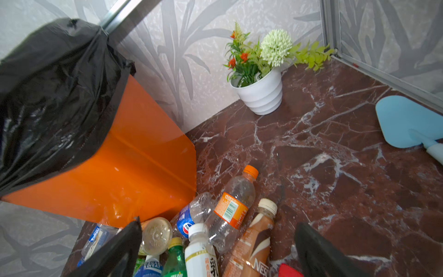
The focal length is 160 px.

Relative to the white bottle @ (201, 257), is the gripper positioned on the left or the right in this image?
Right
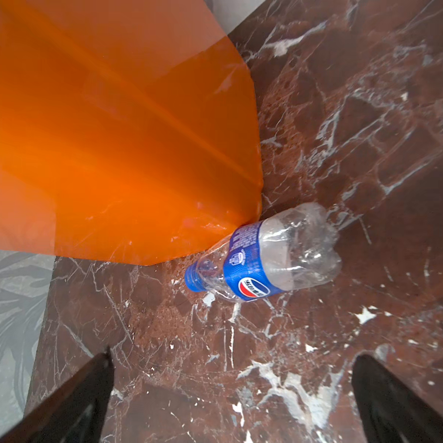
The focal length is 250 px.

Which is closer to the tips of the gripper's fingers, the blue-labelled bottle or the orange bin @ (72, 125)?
The blue-labelled bottle
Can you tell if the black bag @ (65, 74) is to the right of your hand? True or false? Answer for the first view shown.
False
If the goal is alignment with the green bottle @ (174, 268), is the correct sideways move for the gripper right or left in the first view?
Left
